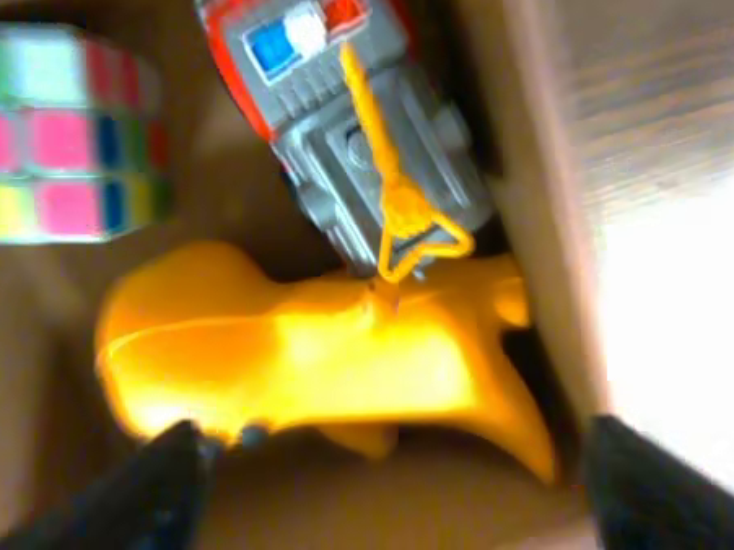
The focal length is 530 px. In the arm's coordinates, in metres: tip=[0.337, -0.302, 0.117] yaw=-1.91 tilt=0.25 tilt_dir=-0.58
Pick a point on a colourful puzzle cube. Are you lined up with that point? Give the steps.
Colourful puzzle cube: pixel (17, 135)
Where the gripper would land: (386, 331)
Offset right in the picture ≈ -0.101 m
Offset up in the picture ≈ 0.055 m
Picture right, in the arm's axes = (cos(yaw), sin(yaw)) = (cos(-1.91), sin(-1.91)) = (-0.333, -0.943)
Picture up, in the arm's axes = (-sin(yaw), cos(yaw)) = (0.943, -0.333)
Move = offset right × picture right + offset up × picture up = -0.101 × (-0.333, -0.943) + 0.055 × (0.943, -0.333) = (0.085, 0.077) m
Target = tip + move = (0.337, -0.302) + (0.085, 0.077) = (0.422, -0.225) m
Length of the move = √(0.085² + 0.077²) = 0.115 m
Lined up (within 0.02 m)? 0.115 ≥ 0.02, so no
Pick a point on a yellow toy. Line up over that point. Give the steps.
Yellow toy: pixel (311, 363)
Where the gripper would land: (386, 331)
Offset right in the picture ≈ -0.023 m
Offset up in the picture ≈ -0.011 m
Picture right, in the arm's axes = (cos(yaw), sin(yaw)) = (cos(-1.91), sin(-1.91)) = (-0.333, -0.943)
Picture up, in the arm's axes = (-sin(yaw), cos(yaw)) = (0.943, -0.333)
Move = offset right × picture right + offset up × picture up = -0.023 × (-0.333, -0.943) + (-0.011) × (0.943, -0.333) = (-0.003, 0.025) m
Target = tip + move = (0.337, -0.302) + (-0.003, 0.025) = (0.334, -0.277) m
Length of the move = √((-0.003)² + 0.025²) = 0.025 m
Lined up already (within 0.02 m)? 0.025 ≥ 0.02, so no
